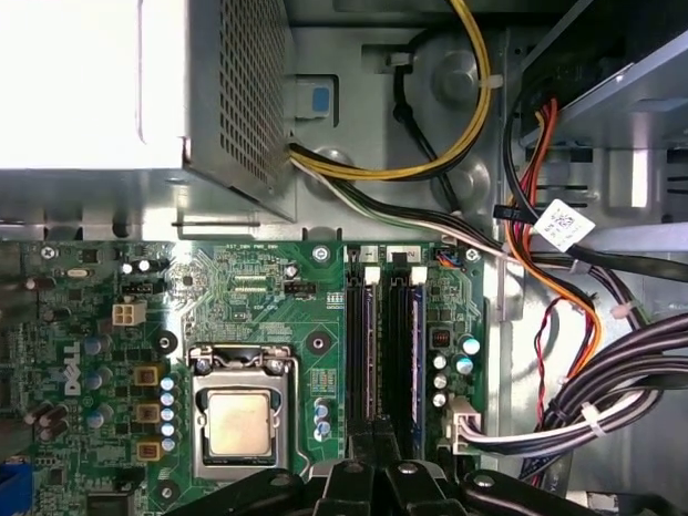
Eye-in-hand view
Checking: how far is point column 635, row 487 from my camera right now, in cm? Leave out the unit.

22.9

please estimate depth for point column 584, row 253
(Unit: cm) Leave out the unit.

13.9

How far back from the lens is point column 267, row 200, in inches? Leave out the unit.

5.7

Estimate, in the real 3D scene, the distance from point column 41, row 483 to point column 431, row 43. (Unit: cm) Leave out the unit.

29.2

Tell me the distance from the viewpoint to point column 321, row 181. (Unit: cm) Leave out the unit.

20.2

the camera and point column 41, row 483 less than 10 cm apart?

No

